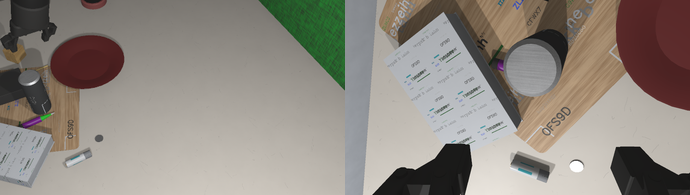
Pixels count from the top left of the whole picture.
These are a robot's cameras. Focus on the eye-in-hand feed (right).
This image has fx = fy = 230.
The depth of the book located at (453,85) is 34.5 centimetres.
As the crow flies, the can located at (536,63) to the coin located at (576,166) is 23.9 centimetres.
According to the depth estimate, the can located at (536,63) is 20.3 centimetres from the camera.
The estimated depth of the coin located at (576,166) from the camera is 37.9 centimetres.
